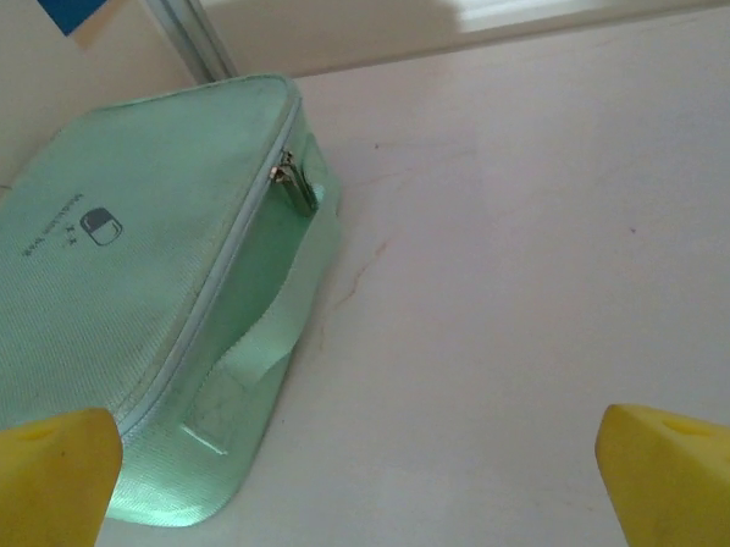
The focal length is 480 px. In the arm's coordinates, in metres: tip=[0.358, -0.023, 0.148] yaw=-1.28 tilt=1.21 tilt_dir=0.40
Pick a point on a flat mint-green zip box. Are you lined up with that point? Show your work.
Flat mint-green zip box: pixel (117, 315)
Spot straight below the gripper: below the picture
Offset right in the picture: about -0.122 m
Offset up in the picture: about 0.084 m
Picture right, in the arm's axes = (cos(yaw), sin(yaw)) = (cos(-1.28), sin(-1.28)) = (0.287, -0.958)
Picture up, in the arm's axes = (-sin(yaw), cos(yaw)) = (0.958, 0.287)
Move = offset right * picture right + offset up * picture up = -0.122 * (0.287, -0.958) + 0.084 * (0.958, 0.287) = (0.045, 0.141) m
New position = tip + move = (0.358, -0.023) + (0.045, 0.141) = (0.403, 0.118) m
Length of the move = sqrt(0.045^2 + 0.141^2) = 0.148 m
Lined up (within 0.02 m)? 0.148 >= 0.02, so no
